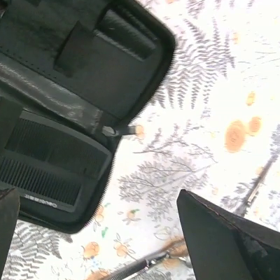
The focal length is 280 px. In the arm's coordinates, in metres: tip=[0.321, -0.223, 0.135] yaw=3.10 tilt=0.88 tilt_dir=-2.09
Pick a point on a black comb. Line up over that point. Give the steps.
Black comb: at (36, 171)
Spot straight below the gripper: (41, 170)
Error right in the image ≈ -0.005 m
Error up in the image ≈ 0.000 m
Image right, in the arm's axes = (cos(yaw), sin(yaw)) = (cos(3.10), sin(3.10)) = (-0.999, 0.042)
Image up, in the arm's axes = (-sin(yaw), cos(yaw)) = (-0.042, -0.999)
Move = error right × image right + error up × image up = -0.005 × (-0.999, 0.042) + 0.000 × (-0.042, -0.999) = (0.005, 0.000) m
Target = tip + move = (0.321, -0.223) + (0.005, 0.000) = (0.326, -0.223) m
Length of the move = √(0.005² + 0.000²) = 0.005 m
Lined up to begin with (within 0.02 m)? 0.005 < 0.02, so yes
